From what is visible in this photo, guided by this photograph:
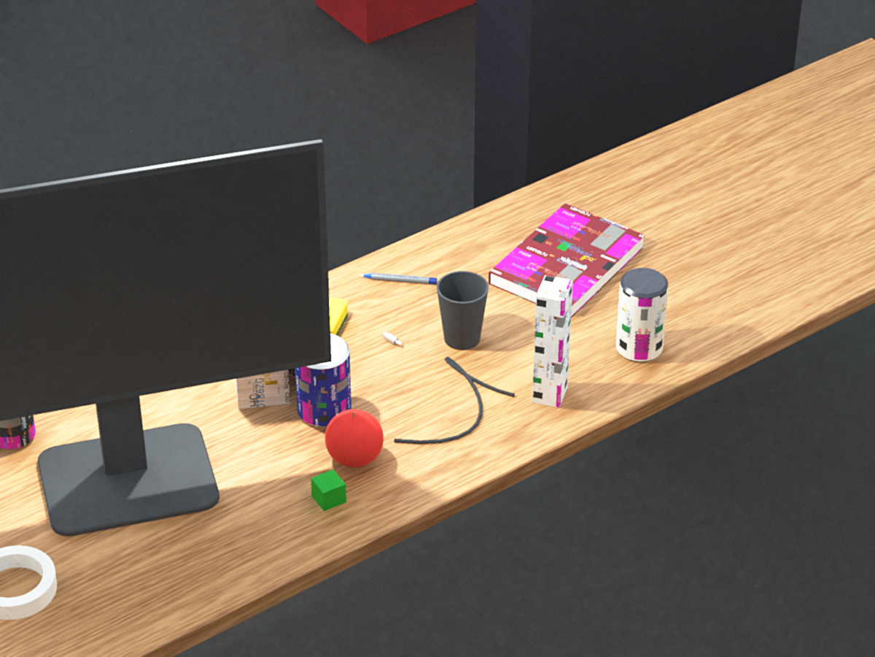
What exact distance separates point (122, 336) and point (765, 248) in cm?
104.5

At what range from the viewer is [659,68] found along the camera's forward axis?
418.0 cm

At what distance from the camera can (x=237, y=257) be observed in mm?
2777

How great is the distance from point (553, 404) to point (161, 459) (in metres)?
0.536

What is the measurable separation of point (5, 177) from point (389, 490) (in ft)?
7.365

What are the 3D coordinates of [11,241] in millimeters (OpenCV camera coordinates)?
(-506, -103, 2671)

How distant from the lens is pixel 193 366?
112.81 inches

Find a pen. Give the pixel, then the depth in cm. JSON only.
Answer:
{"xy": [401, 278], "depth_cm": 328.2}

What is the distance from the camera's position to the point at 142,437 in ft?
9.608

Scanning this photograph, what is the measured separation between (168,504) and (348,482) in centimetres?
23.7

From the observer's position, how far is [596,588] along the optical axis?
3.974 meters

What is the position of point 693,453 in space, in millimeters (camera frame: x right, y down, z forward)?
(483, 236, 4247)

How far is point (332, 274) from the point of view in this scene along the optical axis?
3.303 meters

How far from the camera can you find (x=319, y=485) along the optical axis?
2.906 metres

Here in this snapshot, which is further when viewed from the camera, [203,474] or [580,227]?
[580,227]

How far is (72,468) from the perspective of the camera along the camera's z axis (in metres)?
2.965

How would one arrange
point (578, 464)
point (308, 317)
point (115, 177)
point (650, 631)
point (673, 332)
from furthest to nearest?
point (578, 464) > point (650, 631) > point (673, 332) > point (308, 317) > point (115, 177)

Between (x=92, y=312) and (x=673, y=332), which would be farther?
(x=673, y=332)
